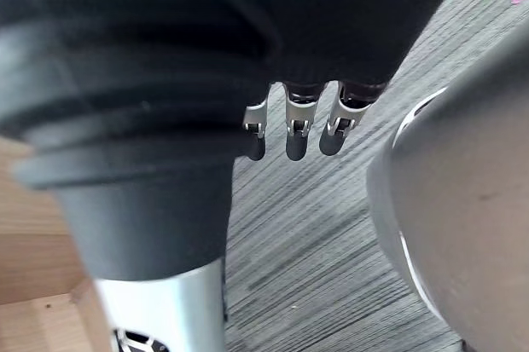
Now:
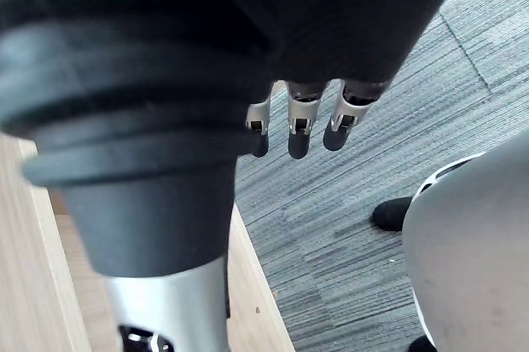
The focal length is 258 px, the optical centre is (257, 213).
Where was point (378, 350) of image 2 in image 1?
out of view
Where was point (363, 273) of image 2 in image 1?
[273, 321]
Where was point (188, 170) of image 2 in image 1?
on the gripper
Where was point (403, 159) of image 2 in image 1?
[287, 221]
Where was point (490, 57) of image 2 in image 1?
hidden
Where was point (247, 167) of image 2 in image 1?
hidden
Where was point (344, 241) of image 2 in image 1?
[255, 294]
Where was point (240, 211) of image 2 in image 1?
hidden
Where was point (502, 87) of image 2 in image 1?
[348, 157]
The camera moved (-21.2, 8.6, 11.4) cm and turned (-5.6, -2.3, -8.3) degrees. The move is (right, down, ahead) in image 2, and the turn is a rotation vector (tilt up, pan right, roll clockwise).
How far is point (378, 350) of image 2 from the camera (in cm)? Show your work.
In image 1: out of view, so can't triangulate
Estimated depth ≈ 57.6 cm
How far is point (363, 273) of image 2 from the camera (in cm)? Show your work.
In image 1: (273, 321)
Lens distortion: small
Without the rotation = (273, 321) rotated by (5.6, 2.3, 8.3) degrees = (269, 295)
Shift in x = 269 − 363 = -94 px
Pixels from centre = 269 − 257 = 12 px
Depth = (focal length × move right − pixels from centre × move ahead) / shift = (258 × (-21.2) − 12 × 11.4) / (-94) = (-5469.6 − 136.8) / (-94) = -5606.4 / (-94) = 59.6 cm
